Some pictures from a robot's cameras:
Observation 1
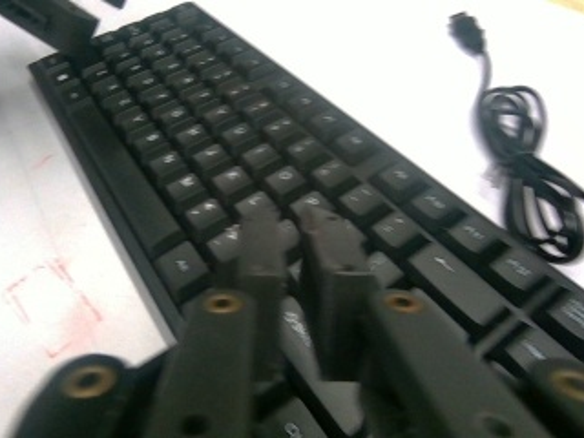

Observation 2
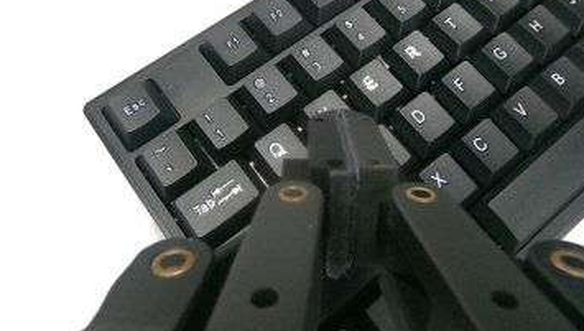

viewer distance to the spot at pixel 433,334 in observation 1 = 2.6 inches
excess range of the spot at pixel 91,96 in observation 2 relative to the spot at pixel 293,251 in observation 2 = 3.1 inches
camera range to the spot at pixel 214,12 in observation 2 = 5.9 inches
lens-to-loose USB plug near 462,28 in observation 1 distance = 11.3 inches
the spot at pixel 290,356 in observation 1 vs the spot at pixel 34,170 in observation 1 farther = The spot at pixel 34,170 in observation 1
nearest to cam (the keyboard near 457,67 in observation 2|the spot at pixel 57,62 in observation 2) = The keyboard near 457,67 in observation 2
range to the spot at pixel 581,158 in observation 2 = 4.2 inches
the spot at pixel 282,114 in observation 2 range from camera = 4.5 inches
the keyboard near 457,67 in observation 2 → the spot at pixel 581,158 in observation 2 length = 1.9 inches
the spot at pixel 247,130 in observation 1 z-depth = 7.7 inches
